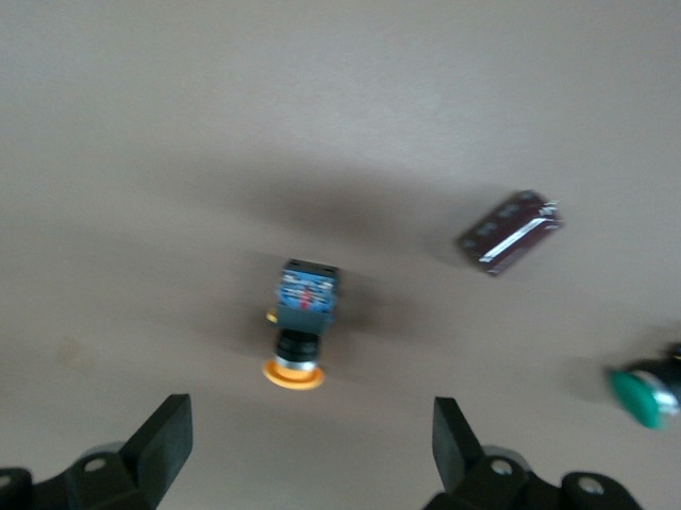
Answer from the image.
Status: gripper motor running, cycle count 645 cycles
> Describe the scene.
A pale, plain surface holds a push-button switch with a yellow-orange cap, a shiny dark purple item and a green-capped part cut off at the right edge. Two black gripper fingers show at the bottom, and the image is slightly blurry.
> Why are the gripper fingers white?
They're black, not white.
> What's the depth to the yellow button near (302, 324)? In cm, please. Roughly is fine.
26cm
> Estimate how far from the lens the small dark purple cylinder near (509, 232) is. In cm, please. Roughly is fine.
24cm
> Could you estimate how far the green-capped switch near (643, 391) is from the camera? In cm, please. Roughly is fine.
26cm
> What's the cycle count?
645 cycles
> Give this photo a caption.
A robot gripper's view of a few small parts on a plain pale surface.
